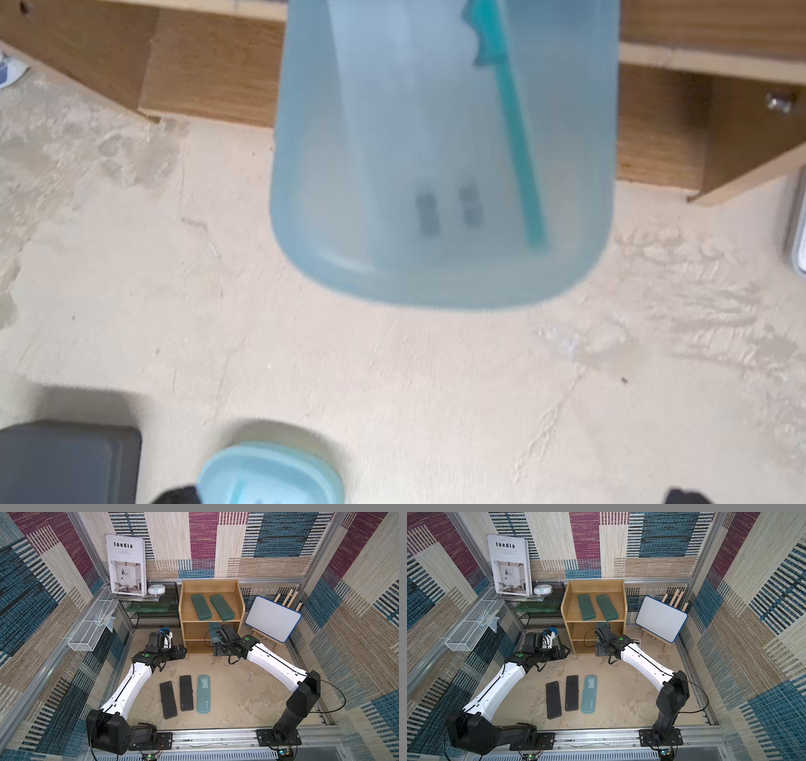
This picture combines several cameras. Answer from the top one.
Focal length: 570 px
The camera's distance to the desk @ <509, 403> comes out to 0.302 m.
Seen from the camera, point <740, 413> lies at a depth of 0.285 m.
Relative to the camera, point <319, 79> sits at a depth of 0.131 m.
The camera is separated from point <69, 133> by 0.358 m.
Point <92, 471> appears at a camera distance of 0.306 m.
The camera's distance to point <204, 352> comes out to 0.331 m.
